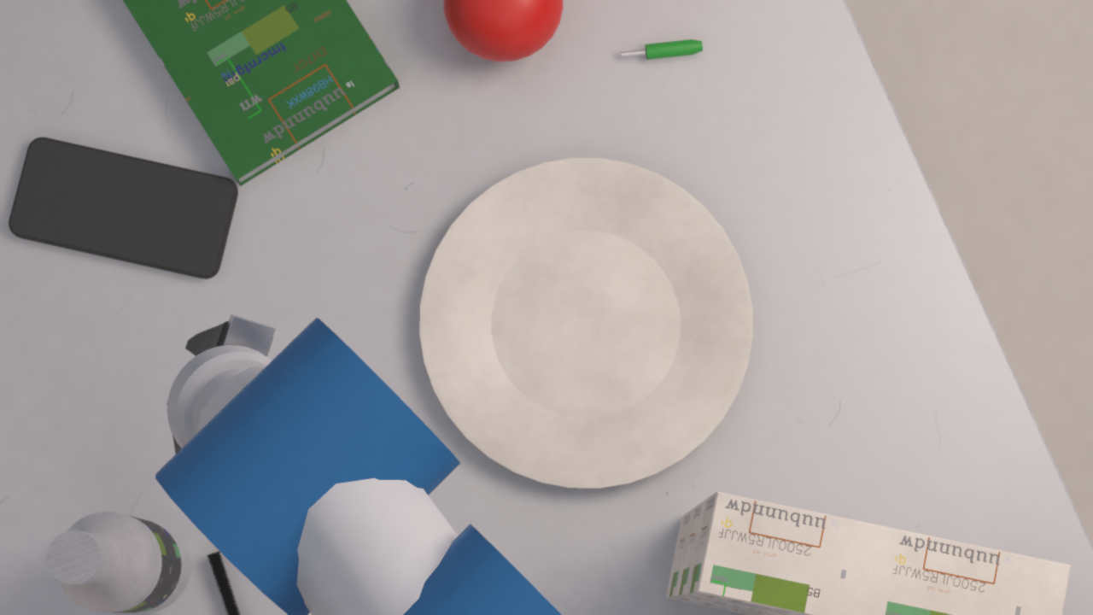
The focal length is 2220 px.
the box at pixel (846, 567) camera depth: 3.9 feet
lens-to-bolt at pixel (223, 583) distance: 4.8 feet
camera-to-plug at pixel (667, 49) distance: 4.9 feet
depth reading for point (441, 293): 4.8 feet
viewer distance to the plate at pixel (586, 323): 4.9 feet
closer to camera (point (1006, 587) vs point (505, 284)): point (1006, 587)
measured depth of point (689, 522): 4.5 feet
distance the plate at pixel (586, 323) to the box at pixel (846, 567): 1.2 feet
